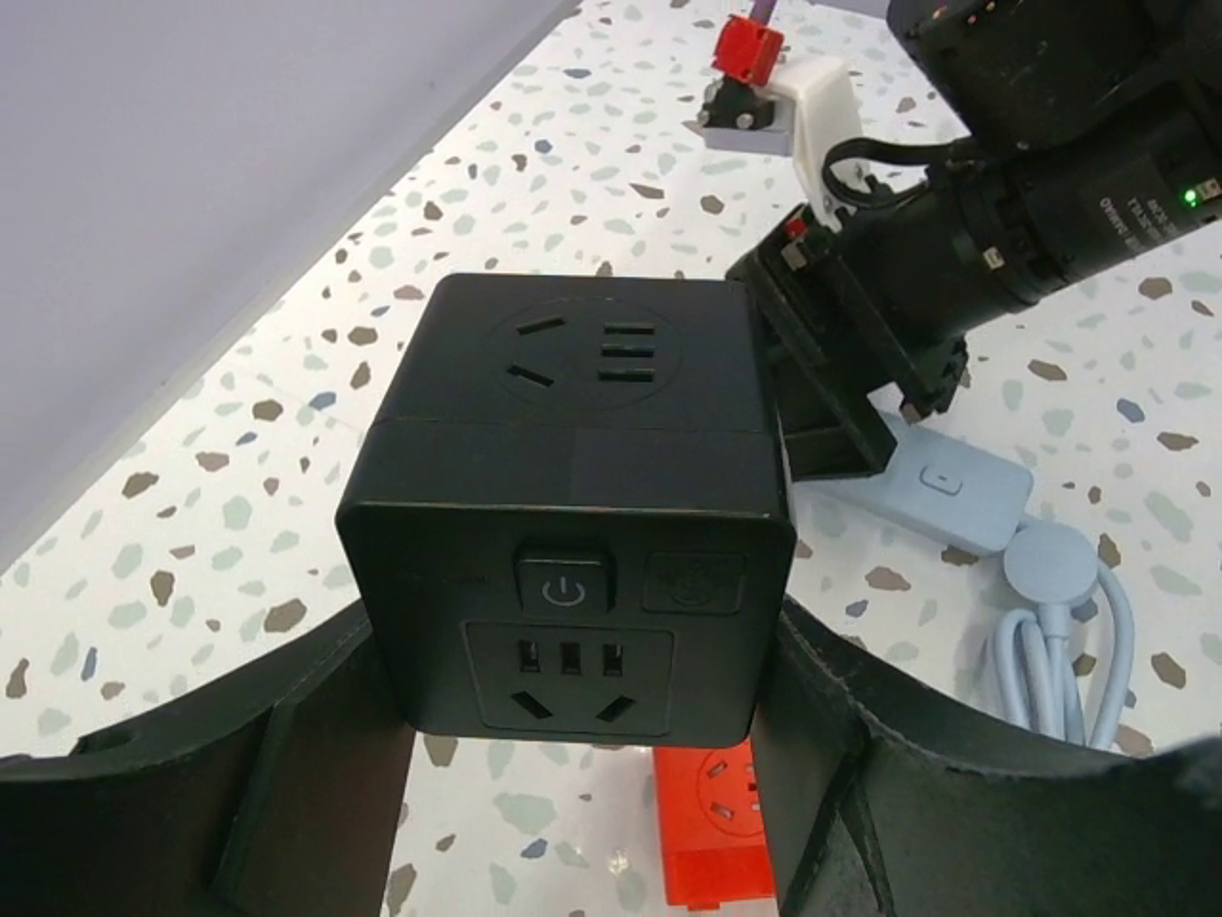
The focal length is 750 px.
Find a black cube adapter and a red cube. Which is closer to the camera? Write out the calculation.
Black cube adapter: pixel (566, 530), depth ≈ 9.1 cm
Red cube: pixel (749, 46), depth ≈ 25.3 cm
Depths: 9.1 < 25.3
Closer: black cube adapter
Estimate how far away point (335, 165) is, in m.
0.516
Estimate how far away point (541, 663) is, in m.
0.110
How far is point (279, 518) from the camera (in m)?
0.392
